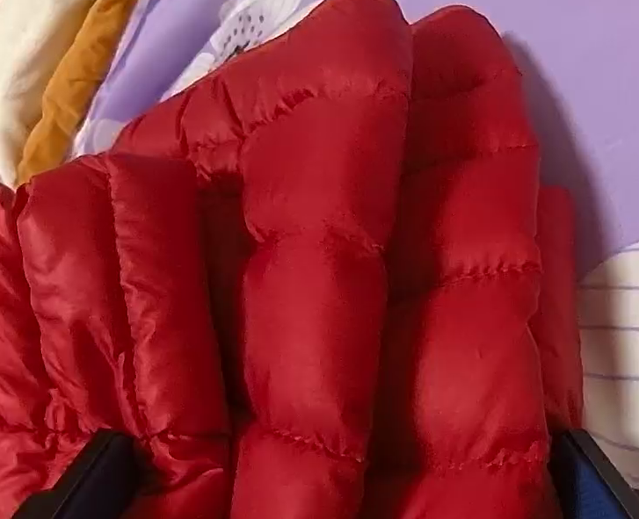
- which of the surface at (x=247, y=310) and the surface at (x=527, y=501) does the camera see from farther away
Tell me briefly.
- It would be the surface at (x=247, y=310).
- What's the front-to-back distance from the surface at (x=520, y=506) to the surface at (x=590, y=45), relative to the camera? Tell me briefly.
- It's 7.2 cm deeper.
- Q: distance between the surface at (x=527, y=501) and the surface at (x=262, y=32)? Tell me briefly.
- Best guess: 38.0 cm.
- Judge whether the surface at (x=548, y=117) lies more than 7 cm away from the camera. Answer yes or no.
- Yes.
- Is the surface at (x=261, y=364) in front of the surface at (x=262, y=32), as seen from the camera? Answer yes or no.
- Yes.
